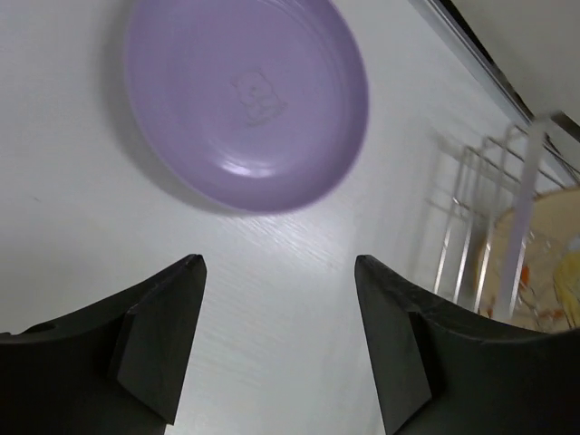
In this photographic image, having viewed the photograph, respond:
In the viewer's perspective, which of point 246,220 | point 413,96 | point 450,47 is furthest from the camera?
point 450,47

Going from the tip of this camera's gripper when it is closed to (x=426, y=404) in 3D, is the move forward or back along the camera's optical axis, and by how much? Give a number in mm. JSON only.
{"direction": "back", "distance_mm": 77}

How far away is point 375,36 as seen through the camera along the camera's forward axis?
0.348 m

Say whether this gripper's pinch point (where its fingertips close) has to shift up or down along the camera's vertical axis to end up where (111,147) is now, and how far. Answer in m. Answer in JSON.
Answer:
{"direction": "up", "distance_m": 0.068}

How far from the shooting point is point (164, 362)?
0.102 m

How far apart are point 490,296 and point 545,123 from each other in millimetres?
183

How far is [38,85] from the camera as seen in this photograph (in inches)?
8.75

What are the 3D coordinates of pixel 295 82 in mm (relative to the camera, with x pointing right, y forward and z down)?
(3, 303, -120)

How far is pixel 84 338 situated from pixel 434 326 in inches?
2.67

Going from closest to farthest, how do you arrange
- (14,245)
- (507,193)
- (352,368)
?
1. (14,245)
2. (352,368)
3. (507,193)

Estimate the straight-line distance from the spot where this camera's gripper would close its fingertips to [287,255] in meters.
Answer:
0.155

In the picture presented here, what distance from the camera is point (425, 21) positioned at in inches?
14.98

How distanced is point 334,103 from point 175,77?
137 mm

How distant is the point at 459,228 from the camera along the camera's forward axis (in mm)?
404

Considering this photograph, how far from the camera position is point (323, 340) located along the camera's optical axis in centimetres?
32.1

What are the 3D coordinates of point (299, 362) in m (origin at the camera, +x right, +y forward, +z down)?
(0.006, 0.309, 0.122)

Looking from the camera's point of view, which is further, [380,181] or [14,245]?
[380,181]

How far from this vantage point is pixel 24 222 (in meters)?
0.219

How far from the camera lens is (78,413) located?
0.215ft

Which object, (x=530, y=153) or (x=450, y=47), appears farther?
(x=450, y=47)

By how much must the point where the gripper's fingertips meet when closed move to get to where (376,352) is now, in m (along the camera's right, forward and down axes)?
(0.033, -0.035, 0.026)

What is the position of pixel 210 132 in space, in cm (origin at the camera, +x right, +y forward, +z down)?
(-6.2, 27.0, -6.8)

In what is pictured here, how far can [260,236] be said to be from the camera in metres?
0.292

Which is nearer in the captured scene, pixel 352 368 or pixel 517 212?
pixel 517 212

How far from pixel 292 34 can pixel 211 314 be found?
24.0 centimetres

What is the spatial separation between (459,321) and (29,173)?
253 millimetres
